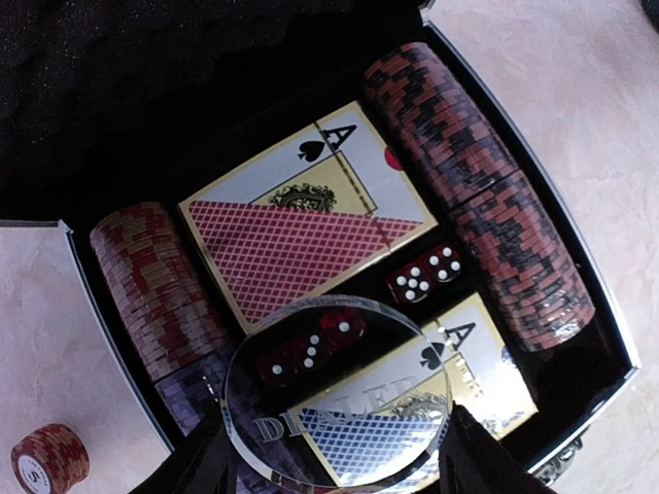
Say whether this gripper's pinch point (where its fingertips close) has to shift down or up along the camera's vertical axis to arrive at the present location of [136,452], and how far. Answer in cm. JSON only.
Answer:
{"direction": "down", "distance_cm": 6.2}

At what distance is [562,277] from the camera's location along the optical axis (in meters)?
0.12

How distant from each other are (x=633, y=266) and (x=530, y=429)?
120mm

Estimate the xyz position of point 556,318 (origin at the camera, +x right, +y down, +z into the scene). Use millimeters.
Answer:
(88, 28, 121)

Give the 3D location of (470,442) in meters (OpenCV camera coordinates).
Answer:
(0.031, 0.043, 0.068)

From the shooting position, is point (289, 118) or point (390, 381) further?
point (289, 118)

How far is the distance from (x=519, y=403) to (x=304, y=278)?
109 mm

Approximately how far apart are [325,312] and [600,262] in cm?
17.2

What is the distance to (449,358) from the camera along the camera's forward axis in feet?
0.45

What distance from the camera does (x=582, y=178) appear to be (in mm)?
172

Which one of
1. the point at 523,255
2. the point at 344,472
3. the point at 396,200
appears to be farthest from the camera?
the point at 396,200

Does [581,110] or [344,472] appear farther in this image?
[581,110]

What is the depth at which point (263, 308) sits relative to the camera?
0.14m

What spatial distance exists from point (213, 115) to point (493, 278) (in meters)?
0.13

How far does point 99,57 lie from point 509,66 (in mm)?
208

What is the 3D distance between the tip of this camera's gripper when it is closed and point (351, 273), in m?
0.06

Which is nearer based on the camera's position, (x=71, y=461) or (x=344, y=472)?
(x=344, y=472)

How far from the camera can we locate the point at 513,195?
126 mm

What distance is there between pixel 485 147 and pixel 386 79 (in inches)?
1.91

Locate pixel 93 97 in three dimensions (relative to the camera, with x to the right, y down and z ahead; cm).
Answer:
(-8.4, -5.3, 10.2)

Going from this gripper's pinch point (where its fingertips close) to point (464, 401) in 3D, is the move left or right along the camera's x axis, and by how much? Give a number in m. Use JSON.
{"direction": "right", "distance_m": 0.054}

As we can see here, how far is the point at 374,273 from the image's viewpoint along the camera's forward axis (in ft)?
0.48

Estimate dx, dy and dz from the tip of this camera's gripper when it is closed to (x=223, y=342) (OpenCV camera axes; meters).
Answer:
(-0.042, -0.014, 0.039)

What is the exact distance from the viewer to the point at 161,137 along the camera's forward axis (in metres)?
0.14

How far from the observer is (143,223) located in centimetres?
13.2

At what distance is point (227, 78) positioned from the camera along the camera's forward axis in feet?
0.44

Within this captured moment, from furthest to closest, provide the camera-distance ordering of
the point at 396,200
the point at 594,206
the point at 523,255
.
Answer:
the point at 594,206
the point at 396,200
the point at 523,255
